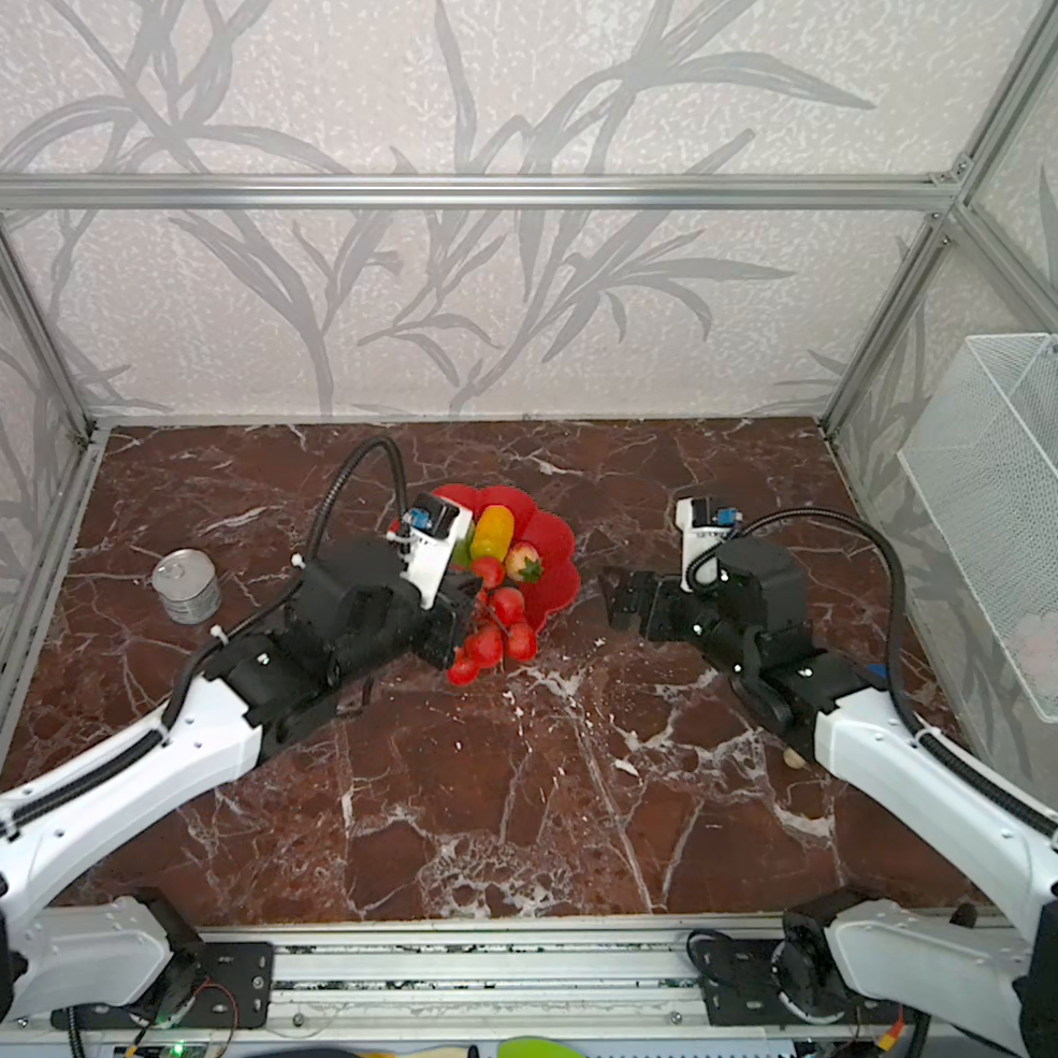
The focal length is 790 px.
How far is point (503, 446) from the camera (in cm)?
121.3
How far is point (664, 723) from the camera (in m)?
0.933
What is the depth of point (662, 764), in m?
0.898
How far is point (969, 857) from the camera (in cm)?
48.8
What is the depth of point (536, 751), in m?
0.908
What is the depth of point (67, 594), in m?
1.045
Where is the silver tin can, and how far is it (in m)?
(186, 581), 0.988 m
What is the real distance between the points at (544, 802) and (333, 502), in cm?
49.7
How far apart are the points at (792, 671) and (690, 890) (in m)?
0.330
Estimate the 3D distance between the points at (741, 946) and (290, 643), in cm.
55.3
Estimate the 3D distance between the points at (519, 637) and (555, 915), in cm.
28.3
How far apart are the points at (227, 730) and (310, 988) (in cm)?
40.4
